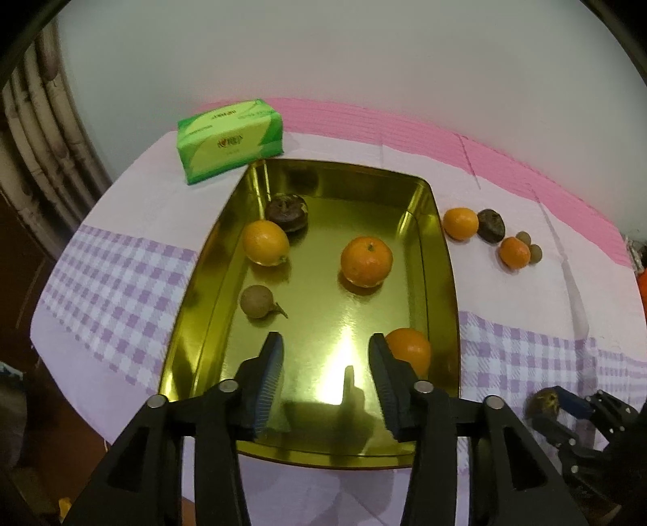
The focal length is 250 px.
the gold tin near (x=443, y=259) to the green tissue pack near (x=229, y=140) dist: 0.27 m
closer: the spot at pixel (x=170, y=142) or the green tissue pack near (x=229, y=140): the green tissue pack near (x=229, y=140)
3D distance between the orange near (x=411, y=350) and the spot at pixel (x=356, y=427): 0.07 m
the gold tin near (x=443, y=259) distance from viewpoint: 0.18 m
